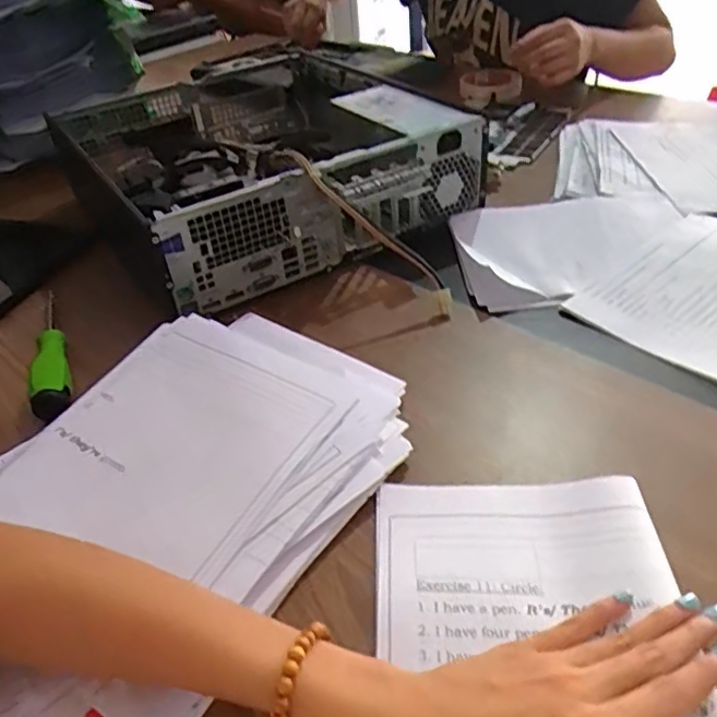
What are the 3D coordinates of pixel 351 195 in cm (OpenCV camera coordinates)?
(-0.6, -13.7, 53.4)

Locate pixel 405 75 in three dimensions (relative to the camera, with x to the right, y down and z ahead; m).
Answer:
(0.074, -0.445, 1.000)

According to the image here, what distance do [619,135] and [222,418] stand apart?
1.944 ft

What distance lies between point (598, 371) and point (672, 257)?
6.22 inches

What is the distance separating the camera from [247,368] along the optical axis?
0.424 metres

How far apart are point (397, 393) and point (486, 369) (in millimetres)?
76

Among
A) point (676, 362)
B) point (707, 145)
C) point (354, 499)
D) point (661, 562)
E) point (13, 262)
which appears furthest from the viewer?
point (13, 262)

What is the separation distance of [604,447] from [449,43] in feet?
2.986

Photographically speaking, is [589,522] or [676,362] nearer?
[589,522]

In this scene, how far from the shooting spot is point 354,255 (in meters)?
0.588

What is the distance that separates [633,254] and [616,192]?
11.1cm

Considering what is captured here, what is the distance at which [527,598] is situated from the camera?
320mm

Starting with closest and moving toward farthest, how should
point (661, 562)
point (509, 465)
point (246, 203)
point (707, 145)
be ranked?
point (661, 562) → point (509, 465) → point (246, 203) → point (707, 145)

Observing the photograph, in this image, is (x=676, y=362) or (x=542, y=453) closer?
(x=542, y=453)

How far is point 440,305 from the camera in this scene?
1.688ft

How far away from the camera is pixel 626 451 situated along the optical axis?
15.87 inches

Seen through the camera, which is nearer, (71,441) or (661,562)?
(661,562)

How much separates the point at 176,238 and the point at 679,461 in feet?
1.258

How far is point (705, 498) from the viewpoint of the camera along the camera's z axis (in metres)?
0.368

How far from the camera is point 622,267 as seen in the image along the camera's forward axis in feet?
1.773

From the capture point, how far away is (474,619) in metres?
0.313

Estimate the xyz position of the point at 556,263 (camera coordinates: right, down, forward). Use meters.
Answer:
(0.173, -0.083, 0.557)

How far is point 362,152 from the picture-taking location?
1.788 feet
